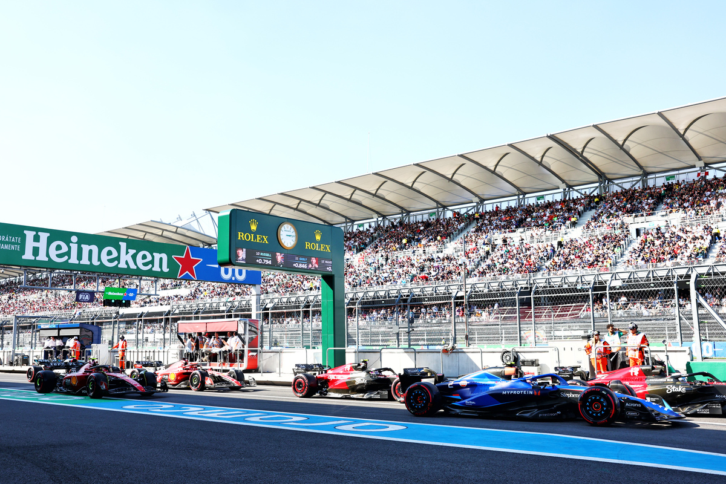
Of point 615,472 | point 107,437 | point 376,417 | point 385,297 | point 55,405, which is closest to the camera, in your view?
point 615,472

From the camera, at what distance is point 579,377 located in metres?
13.6

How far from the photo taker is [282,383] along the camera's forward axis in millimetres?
20188

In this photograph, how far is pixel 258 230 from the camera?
1886 centimetres

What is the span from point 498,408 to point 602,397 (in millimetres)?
1651

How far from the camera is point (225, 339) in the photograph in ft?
83.6

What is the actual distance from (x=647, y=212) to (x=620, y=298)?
44.1 ft

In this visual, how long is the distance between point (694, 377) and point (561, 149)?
21379mm

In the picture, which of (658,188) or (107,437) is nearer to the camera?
(107,437)

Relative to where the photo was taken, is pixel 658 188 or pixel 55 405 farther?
pixel 658 188

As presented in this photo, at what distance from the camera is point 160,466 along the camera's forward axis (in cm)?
582

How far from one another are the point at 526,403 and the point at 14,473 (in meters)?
6.94

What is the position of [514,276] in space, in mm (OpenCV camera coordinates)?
(6712, 1541, 27250)

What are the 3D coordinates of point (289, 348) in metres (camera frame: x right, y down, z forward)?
(-2.72, 3.93, 22.78)

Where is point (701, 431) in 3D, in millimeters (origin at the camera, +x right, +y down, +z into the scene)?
(4517, 2531, 8211)

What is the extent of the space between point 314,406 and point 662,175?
98.7 ft

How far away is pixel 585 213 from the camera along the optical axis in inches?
1422

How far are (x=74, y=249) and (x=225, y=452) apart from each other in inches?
770

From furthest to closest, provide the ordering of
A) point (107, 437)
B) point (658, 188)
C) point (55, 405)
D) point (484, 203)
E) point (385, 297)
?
point (484, 203), point (658, 188), point (385, 297), point (55, 405), point (107, 437)

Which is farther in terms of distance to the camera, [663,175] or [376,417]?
[663,175]

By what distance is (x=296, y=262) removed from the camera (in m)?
19.7

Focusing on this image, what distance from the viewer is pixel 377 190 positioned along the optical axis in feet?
126

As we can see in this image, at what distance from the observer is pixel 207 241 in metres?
46.0
